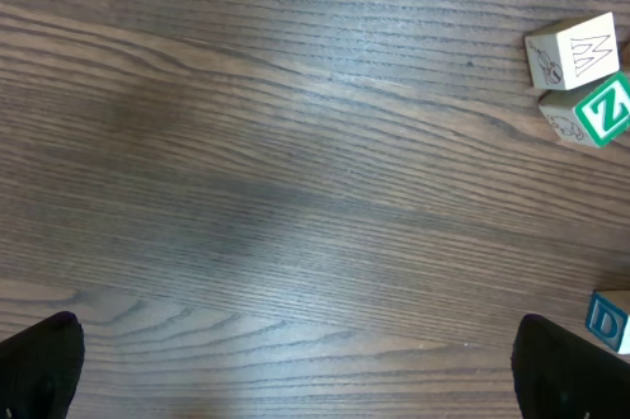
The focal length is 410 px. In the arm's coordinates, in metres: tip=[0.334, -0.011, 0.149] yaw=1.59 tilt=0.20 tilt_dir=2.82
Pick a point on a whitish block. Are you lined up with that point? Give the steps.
Whitish block: pixel (572, 48)
Where the gripper would land: (273, 178)
Gap right in the picture: about 0.150 m
Gap up in the picture: about 0.073 m
Picture right, in the arm's axes = (cos(yaw), sin(yaw)) = (cos(1.59), sin(1.59)) = (-0.019, 1.000)
Picture up, in the arm's axes = (-sin(yaw), cos(yaw)) = (-1.000, -0.019)
Move = gap right * picture right + gap up * picture up = 0.150 * (-0.019, 1.000) + 0.073 * (-1.000, -0.019) = (-0.076, 0.149) m
New position = tip + move = (0.334, -0.011) + (-0.076, 0.149) = (0.258, 0.138) m
Distance to move = sqrt((-0.076)^2 + 0.149^2) = 0.167 m
Lined up (within 0.02 m)? 0.167 >= 0.02, so no
